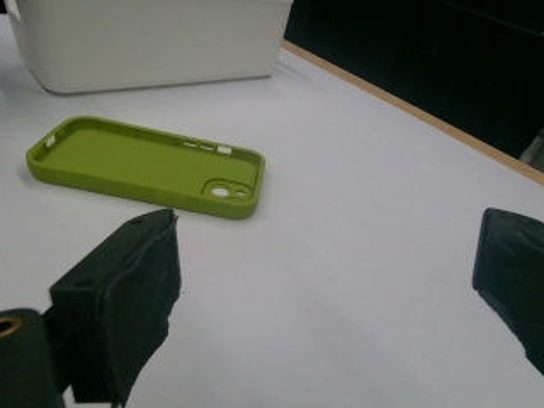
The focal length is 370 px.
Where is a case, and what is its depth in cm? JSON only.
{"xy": [99, 155], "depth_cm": 26.8}
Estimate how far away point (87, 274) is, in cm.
6.6
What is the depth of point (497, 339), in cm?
22.1
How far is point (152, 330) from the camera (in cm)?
7.8
